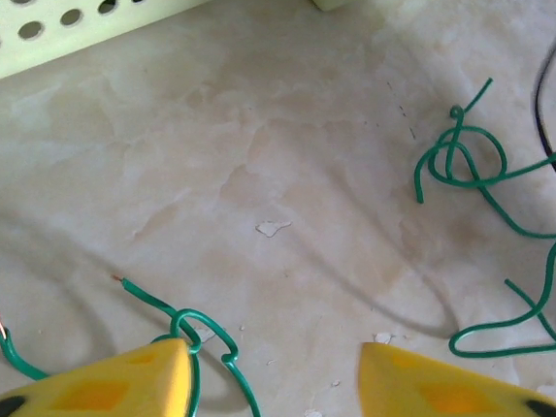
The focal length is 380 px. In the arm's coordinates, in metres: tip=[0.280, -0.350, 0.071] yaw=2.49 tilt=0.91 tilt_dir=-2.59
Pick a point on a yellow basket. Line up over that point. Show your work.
Yellow basket: at (20, 26)
Going straight down, the gripper lands at: (210, 363)
Error right in the picture ≈ -0.079 m
Error up in the picture ≈ 0.100 m
Picture right, in the arm's axes = (cos(yaw), sin(yaw)) = (cos(2.49), sin(2.49)) = (-0.795, 0.606)
Picture up, in the arm's axes = (-sin(yaw), cos(yaw)) = (-0.606, -0.795)
Move = error right × picture right + error up × picture up = -0.079 × (-0.795, 0.606) + 0.100 × (-0.606, -0.795) = (0.002, -0.127) m
Goal = tip + move = (0.280, -0.350) + (0.002, -0.127) = (0.282, -0.477) m
Length of the move = √(0.002² + (-0.127)²) = 0.127 m
Already lined up (within 0.02 m)? 0.127 ≥ 0.02, so no
